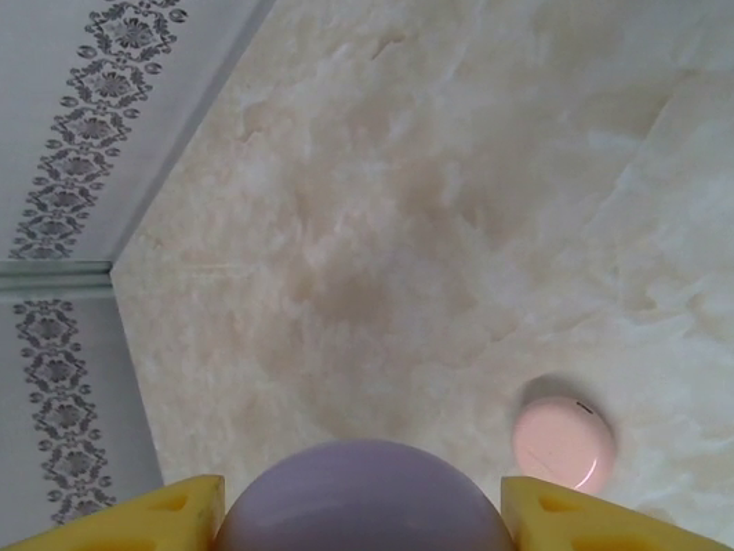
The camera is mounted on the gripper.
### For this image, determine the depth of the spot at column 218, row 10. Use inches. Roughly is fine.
around 18 inches

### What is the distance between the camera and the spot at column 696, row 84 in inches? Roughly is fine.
around 9 inches

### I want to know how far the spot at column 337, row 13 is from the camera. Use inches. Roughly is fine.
around 15 inches

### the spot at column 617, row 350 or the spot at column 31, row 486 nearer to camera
the spot at column 617, row 350

